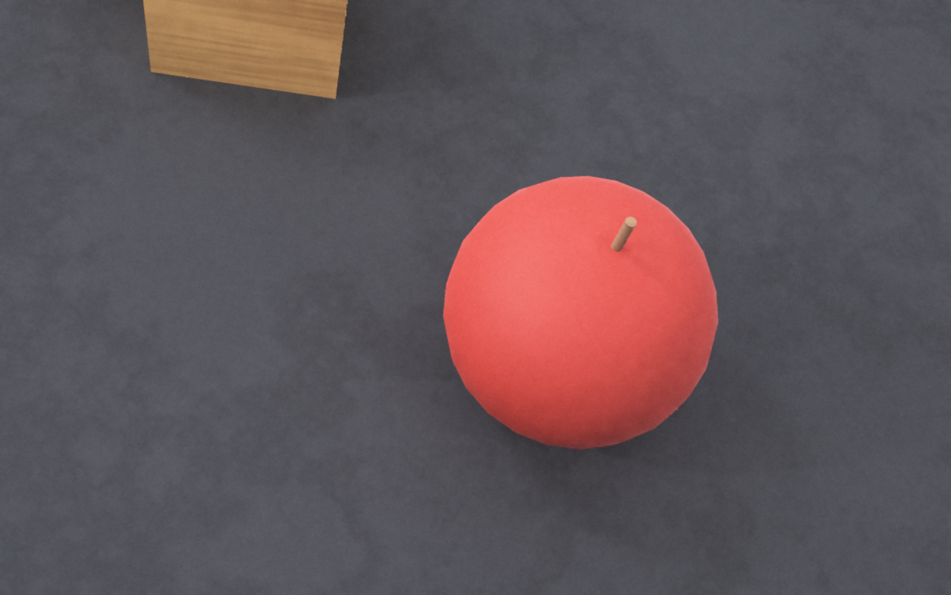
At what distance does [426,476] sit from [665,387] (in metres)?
0.065

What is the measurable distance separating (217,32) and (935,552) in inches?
9.27

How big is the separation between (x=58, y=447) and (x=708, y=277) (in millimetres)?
156

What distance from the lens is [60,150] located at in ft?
0.945

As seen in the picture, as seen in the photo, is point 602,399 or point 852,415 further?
point 852,415

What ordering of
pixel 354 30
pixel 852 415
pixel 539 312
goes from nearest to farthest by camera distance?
pixel 539 312 → pixel 852 415 → pixel 354 30

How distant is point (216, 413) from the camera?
0.856 feet

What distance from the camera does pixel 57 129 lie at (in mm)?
291

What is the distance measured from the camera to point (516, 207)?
0.802 feet

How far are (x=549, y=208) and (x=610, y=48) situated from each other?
0.124 metres

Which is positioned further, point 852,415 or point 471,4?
point 471,4

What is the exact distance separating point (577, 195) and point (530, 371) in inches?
1.65

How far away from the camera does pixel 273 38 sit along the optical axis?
29.3 cm

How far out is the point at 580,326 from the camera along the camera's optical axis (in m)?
0.227

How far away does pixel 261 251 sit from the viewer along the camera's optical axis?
0.934 ft

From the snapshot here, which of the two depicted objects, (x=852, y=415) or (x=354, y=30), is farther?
(x=354, y=30)

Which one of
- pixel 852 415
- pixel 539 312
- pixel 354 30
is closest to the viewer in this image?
pixel 539 312

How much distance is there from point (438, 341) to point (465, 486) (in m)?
0.040

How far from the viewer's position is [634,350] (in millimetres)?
229

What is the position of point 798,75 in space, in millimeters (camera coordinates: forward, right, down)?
(355, 107, -73)

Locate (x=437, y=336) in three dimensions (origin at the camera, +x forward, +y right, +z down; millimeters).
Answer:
(282, -10, 10)

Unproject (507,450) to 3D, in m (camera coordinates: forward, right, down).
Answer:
(0.271, 0.008, 0.039)

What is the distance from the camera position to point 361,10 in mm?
333
